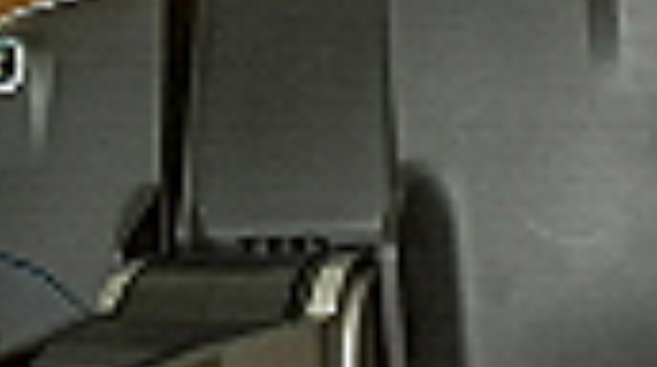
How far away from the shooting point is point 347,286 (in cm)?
39.0

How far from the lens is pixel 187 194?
0.549 meters

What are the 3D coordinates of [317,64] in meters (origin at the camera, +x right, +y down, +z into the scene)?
(-0.009, -0.092, 0.529)

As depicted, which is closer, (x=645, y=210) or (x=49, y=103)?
(x=645, y=210)

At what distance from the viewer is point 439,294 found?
17.17 inches

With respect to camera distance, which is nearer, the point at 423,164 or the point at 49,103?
the point at 423,164

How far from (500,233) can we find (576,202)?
0.154 feet

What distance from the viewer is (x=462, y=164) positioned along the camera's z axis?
0.440 metres

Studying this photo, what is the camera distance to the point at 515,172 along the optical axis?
42.9 cm

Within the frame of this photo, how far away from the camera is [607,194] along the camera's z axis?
41.3 cm

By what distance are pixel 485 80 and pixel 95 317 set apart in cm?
27.2

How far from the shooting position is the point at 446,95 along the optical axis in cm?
44.7

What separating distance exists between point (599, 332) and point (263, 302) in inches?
7.50

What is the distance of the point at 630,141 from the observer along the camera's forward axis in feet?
1.345

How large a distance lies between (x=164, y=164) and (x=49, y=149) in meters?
0.123

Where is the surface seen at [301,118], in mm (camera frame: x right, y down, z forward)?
(-21, -50, 527)

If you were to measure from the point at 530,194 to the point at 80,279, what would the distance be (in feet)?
1.166

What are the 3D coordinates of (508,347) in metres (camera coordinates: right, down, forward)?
(0.104, 0.096, 0.423)

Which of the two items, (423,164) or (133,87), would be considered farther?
(133,87)

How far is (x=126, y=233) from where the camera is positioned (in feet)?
1.752
